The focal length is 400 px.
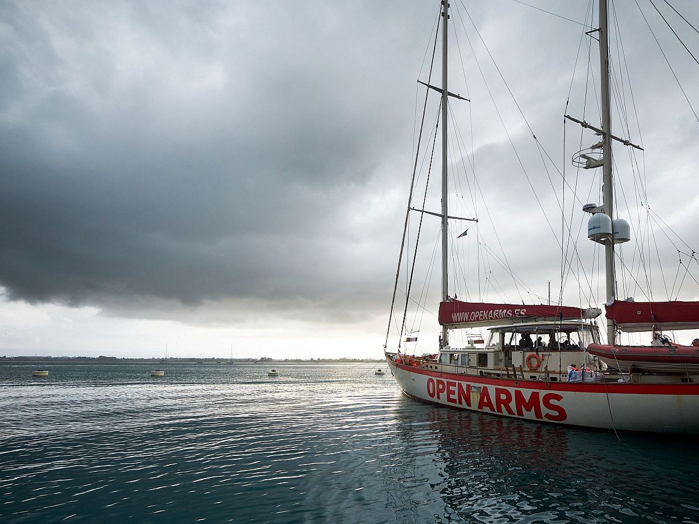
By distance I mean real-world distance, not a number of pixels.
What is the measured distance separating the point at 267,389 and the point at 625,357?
43.2 m

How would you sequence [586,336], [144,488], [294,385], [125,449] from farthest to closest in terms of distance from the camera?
1. [294,385]
2. [586,336]
3. [125,449]
4. [144,488]

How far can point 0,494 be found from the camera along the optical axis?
11.1 m

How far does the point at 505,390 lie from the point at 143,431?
17407mm

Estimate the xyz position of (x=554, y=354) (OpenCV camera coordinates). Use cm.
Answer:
(1006, 454, 1868)

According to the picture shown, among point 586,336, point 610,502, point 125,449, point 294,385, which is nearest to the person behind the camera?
point 610,502

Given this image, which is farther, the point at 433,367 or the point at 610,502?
the point at 433,367

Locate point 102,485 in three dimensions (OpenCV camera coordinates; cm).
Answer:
(-639, 591, 1142)

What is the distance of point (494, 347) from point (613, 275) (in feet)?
22.8

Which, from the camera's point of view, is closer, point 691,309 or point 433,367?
point 691,309

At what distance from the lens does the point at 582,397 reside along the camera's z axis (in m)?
14.5

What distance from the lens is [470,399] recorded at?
2013cm

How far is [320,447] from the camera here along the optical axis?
15.0 m

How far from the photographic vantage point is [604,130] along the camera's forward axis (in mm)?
18473

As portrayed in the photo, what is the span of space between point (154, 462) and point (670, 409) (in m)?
17.1

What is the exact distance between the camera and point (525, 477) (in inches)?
402

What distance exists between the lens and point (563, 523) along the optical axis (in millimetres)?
7370

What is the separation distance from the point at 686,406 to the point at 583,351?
6.22 meters

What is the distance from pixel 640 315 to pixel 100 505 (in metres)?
17.0

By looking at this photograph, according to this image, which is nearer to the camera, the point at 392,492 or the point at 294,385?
the point at 392,492

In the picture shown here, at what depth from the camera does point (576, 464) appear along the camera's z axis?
11.0 metres

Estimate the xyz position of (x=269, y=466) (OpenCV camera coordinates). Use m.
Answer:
(-2.34, 6.22, 12.57)

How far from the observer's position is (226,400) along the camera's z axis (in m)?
36.5
